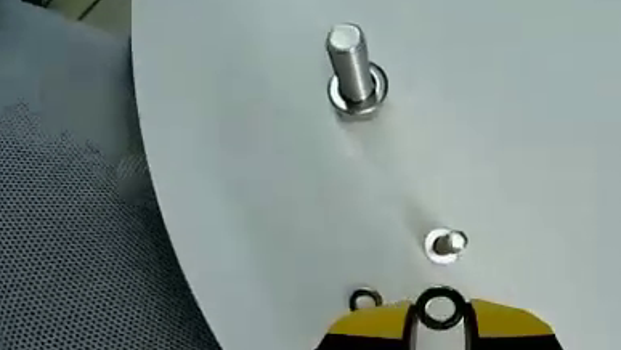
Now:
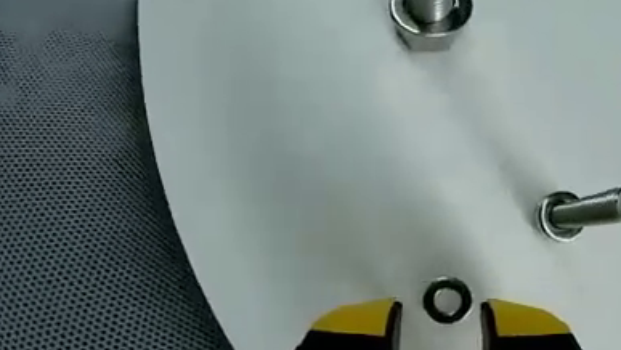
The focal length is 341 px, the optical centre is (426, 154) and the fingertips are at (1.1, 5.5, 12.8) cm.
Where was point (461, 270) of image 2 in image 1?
[384, 284]
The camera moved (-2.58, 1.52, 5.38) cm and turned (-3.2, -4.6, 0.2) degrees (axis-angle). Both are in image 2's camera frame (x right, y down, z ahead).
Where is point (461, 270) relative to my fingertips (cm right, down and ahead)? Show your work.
Match in image 1: (384, 284)
Lens distortion: too large to triangulate
Estimated depth ≈ 13.2 cm
Right of the camera ≈ 1.4 cm
Down from the camera ≈ 4.7 cm
From the fingertips = (right, down, depth) − fingertips = (1.4, 4.7, 13.2) − (1.1, 5.5, 12.8) = (0.3, -0.8, 0.4) cm
Between the fingers? yes
